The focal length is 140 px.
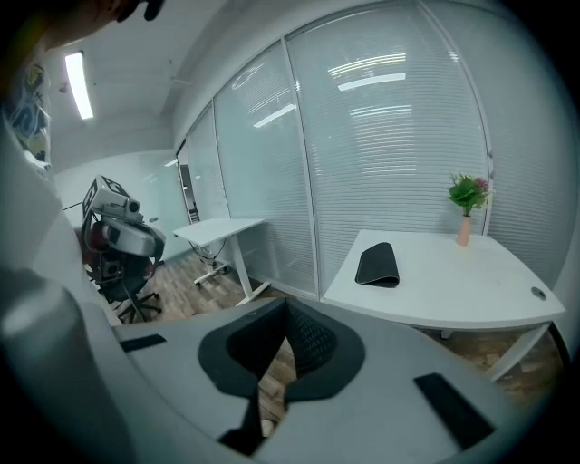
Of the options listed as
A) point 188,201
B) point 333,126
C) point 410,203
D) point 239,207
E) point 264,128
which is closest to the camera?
point 410,203

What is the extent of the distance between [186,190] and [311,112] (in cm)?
329.3

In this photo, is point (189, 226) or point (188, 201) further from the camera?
point (188, 201)

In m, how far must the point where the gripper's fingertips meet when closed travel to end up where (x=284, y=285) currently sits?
1.433

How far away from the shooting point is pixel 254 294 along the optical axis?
53.36 inches

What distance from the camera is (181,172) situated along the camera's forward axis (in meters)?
2.602

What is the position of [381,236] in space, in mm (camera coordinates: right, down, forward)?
(490, 36, 660)

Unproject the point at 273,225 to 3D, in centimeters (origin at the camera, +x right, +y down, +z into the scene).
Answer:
(-15.5, -3.9, 125.1)

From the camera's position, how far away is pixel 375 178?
68.8cm

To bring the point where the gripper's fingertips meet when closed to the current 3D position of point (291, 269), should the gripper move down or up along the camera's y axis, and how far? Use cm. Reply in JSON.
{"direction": "down", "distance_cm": 33.6}

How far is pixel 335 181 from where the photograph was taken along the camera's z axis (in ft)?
2.721

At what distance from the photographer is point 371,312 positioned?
0.866ft

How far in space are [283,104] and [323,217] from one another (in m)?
0.910

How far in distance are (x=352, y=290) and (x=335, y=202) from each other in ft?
2.134

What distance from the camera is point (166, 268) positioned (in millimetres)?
2214

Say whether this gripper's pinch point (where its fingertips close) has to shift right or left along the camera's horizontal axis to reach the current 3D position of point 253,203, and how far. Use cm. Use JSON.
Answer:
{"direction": "left", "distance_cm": 35.5}

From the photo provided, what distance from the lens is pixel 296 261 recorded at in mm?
1223

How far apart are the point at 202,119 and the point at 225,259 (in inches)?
86.26

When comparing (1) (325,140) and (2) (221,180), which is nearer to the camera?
(1) (325,140)

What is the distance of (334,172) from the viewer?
0.813 m

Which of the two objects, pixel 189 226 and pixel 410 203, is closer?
pixel 410 203

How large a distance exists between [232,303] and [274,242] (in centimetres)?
83.0

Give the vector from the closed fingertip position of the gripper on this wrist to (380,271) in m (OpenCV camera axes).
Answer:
(0.275, 0.072, 0.249)

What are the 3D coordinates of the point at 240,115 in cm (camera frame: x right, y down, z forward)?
(-48.2, -111.2, 106.6)

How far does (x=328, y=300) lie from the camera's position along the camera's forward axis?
328 millimetres

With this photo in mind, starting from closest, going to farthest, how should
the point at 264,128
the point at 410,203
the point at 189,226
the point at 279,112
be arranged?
the point at 410,203 → the point at 279,112 → the point at 264,128 → the point at 189,226

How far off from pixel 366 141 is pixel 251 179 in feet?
3.261
